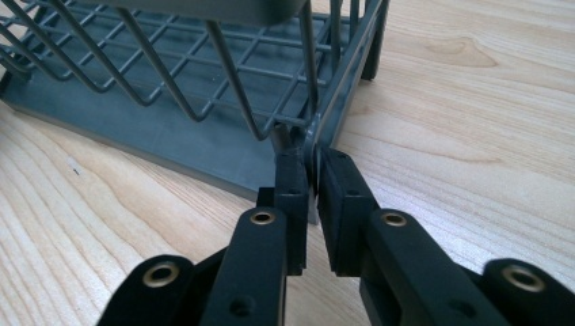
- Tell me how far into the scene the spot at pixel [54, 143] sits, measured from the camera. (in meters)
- approx. 0.181 meters
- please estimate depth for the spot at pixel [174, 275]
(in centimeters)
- approx. 5.6 centimeters
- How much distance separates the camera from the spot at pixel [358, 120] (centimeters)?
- approx. 15.8 centimeters
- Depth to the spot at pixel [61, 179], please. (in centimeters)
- approx. 16.6 centimeters
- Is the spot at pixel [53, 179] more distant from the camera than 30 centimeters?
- no
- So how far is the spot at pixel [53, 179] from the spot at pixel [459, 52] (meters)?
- approx. 0.247 meters
